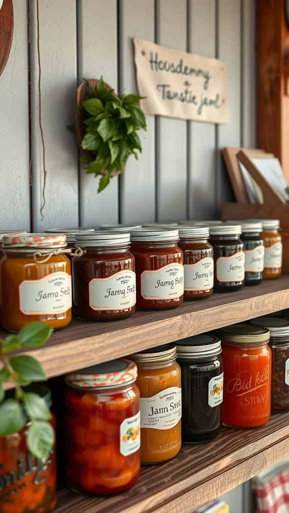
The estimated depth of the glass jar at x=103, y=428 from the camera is 0.834 metres.
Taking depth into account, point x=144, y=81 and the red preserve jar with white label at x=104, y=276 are 0.444 metres apart.
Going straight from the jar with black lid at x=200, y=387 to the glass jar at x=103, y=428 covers 0.187 metres.
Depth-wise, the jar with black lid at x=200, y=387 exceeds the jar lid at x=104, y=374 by 0.146 metres.
